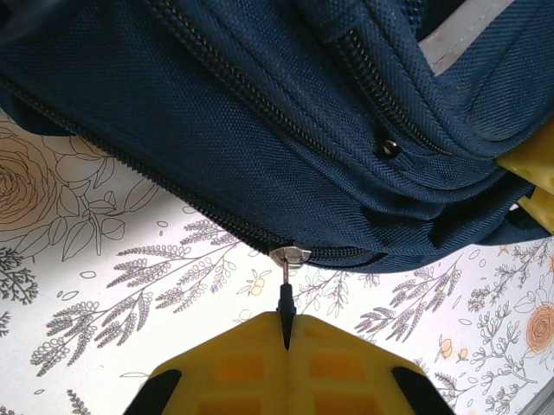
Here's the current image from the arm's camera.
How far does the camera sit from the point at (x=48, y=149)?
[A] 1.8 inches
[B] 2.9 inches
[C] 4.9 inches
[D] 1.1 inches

[C] 4.9 inches

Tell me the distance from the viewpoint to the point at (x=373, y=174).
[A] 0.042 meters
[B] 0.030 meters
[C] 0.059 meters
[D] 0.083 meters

[D] 0.083 meters

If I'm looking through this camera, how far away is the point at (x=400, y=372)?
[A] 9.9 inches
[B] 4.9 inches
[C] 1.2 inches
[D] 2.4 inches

[D] 2.4 inches

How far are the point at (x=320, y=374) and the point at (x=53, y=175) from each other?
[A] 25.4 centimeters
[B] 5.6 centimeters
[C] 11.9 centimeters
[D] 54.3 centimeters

[C] 11.9 centimeters

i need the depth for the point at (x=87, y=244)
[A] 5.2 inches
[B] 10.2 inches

[A] 5.2 inches

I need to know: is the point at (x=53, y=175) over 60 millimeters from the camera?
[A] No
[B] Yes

[B] Yes

